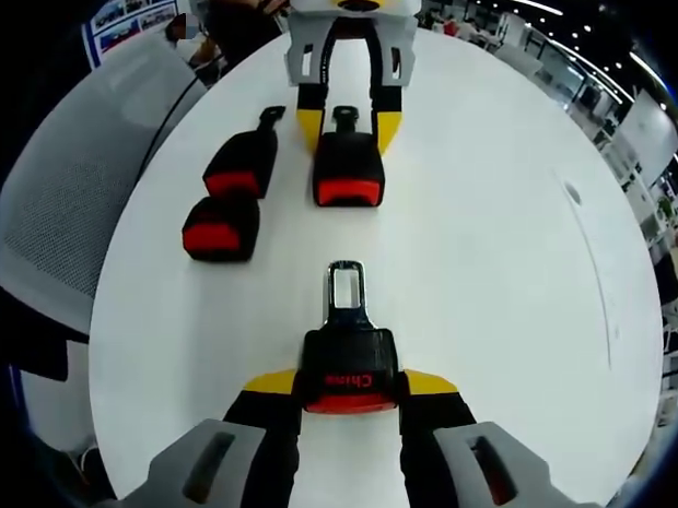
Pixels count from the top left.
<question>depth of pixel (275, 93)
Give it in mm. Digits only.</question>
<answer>273</answer>
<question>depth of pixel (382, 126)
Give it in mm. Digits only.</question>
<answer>172</answer>
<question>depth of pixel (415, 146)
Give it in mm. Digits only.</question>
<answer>215</answer>
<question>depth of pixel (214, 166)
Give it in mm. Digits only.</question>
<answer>157</answer>
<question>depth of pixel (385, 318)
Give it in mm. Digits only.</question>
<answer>141</answer>
